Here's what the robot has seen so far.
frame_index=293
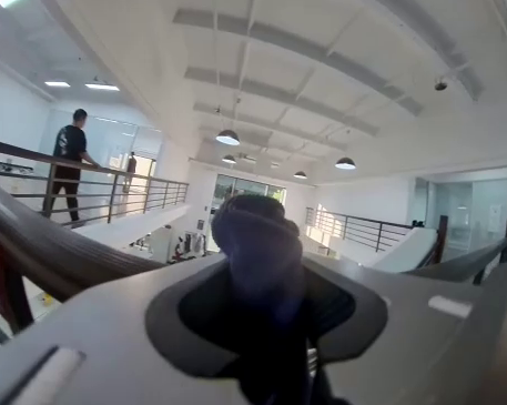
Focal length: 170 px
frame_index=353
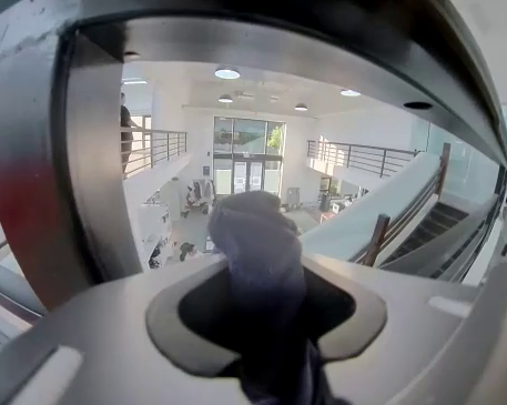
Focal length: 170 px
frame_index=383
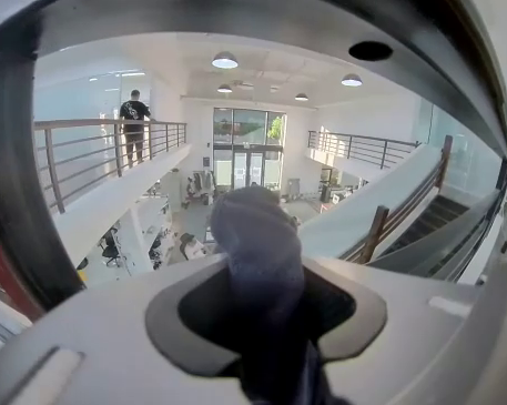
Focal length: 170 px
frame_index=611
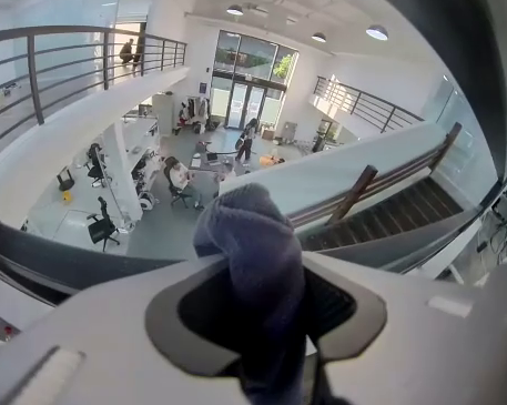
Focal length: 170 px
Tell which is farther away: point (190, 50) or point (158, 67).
Probably point (190, 50).
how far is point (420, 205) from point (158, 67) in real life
That's roughly 17.9 ft.
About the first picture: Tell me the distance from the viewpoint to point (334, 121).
About 9.8 ft from the camera.
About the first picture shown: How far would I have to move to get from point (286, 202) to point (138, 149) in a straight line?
~16.4 ft
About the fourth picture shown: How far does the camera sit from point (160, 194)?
About 10.5 ft from the camera.
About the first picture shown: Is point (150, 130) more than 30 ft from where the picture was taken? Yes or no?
No.
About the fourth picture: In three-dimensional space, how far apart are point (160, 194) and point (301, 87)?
About 18.4 ft apart.
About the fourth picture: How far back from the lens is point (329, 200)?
Depth: 6.6 ft.
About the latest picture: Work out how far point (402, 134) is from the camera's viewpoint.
The depth is 4.8 ft.
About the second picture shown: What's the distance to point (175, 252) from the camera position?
12.9 ft, roughly.
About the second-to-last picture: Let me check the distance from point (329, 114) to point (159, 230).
About 18.9 ft apart.
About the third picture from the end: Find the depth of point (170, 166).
It's roughly 10.7 ft from the lens.
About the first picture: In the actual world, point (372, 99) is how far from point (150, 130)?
It's about 15.4 ft.
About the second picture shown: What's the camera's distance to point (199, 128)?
It's 17.0 ft away.
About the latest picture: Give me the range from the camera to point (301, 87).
Around 16.2 ft.
